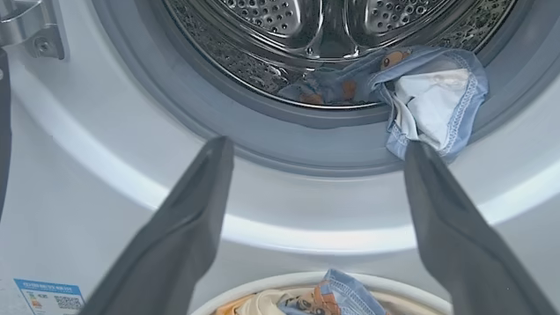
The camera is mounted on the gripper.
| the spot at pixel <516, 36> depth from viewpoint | 301 millimetres. |
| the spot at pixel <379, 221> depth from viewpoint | 411 millimetres. |
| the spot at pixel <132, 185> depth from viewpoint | 388 millimetres. |
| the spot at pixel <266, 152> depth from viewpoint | 377 millimetres. |
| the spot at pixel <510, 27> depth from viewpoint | 307 millimetres. |
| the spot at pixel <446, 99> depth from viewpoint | 328 millimetres. |
